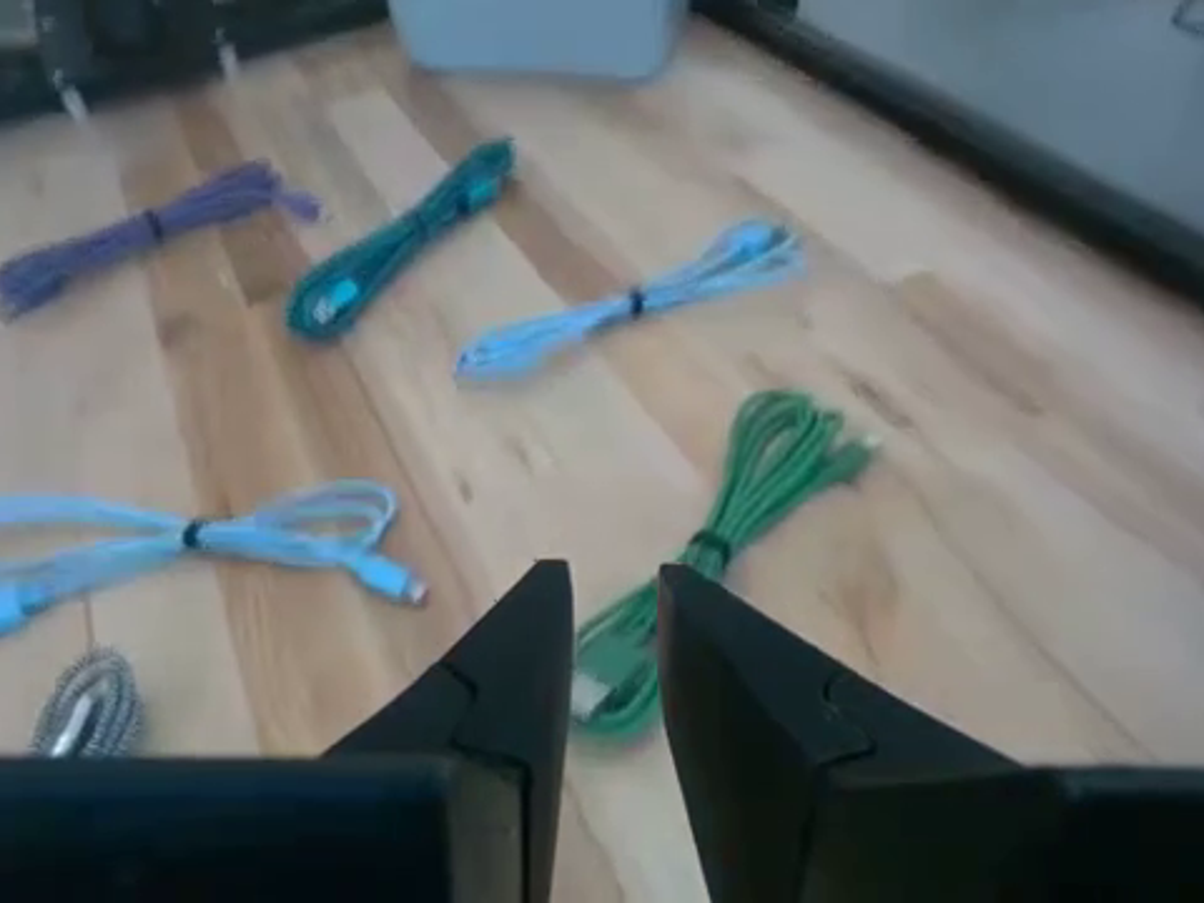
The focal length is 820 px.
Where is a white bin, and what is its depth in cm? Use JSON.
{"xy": [605, 38], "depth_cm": 49.6}
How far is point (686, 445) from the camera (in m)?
0.317
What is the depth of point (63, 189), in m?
0.488
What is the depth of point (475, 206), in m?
0.430
